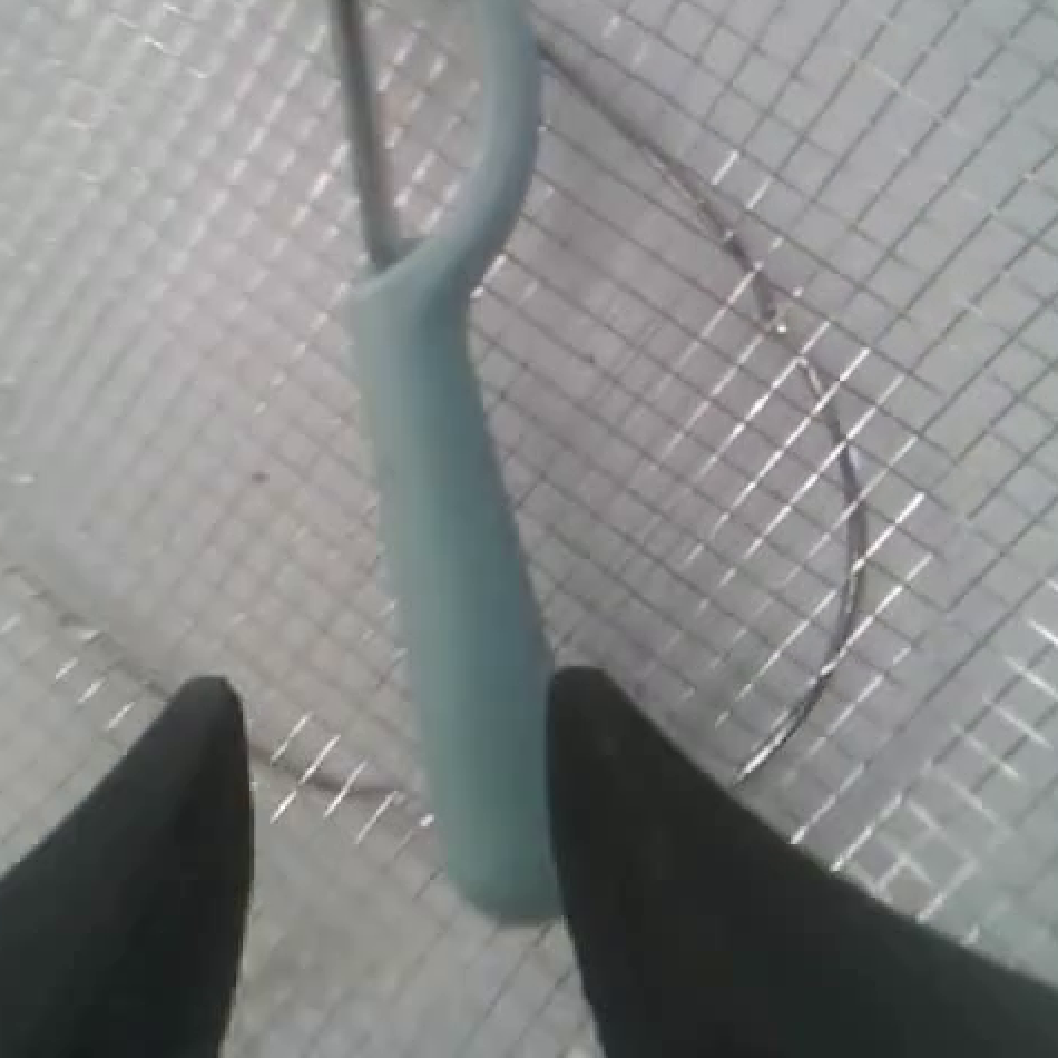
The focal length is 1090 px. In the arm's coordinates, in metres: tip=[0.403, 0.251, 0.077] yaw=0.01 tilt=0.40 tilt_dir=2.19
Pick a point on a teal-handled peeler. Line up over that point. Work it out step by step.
Teal-handled peeler: at (446, 524)
Going straight down, the gripper lands at: (431, 724)
Error right in the image: about 0.001 m
Error up in the image: about 0.027 m
Image right, in the arm's axes = (cos(yaw), sin(yaw)) = (cos(0.01), sin(0.01)) = (1.000, 0.010)
Image up, in the arm's axes = (-sin(yaw), cos(yaw)) = (-0.010, 1.000)
Move = error right * image right + error up * image up = 0.001 * (1.000, 0.010) + 0.027 * (-0.010, 1.000) = (0.001, 0.027) m
Target = tip + move = (0.403, 0.251) + (0.001, 0.027) = (0.404, 0.278) m
Distance to move = sqrt(0.001^2 + 0.027^2) = 0.027 m
Already lined up (within 0.02 m)? 0.027 >= 0.02, so no
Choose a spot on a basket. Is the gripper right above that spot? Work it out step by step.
Basket: at (1, 326)
Going straight down, the gripper lands at: (431, 724)
Error right in the image: about -0.084 m
Error up in the image: about 0.058 m
Image right, in the arm's axes = (cos(yaw), sin(yaw)) = (cos(0.01), sin(0.01)) = (1.000, 0.010)
Image up, in the arm's axes = (-sin(yaw), cos(yaw)) = (-0.010, 1.000)
Move = error right * image right + error up * image up = -0.084 * (1.000, 0.010) + 0.058 * (-0.010, 1.000) = (-0.085, 0.057) m
Target = tip + move = (0.403, 0.251) + (-0.085, 0.057) = (0.318, 0.308) m
Distance to move = sqrt((-0.085)^2 + 0.057^2) = 0.102 m
Lined up (within 0.02 m)? 0.102 >= 0.02, so no
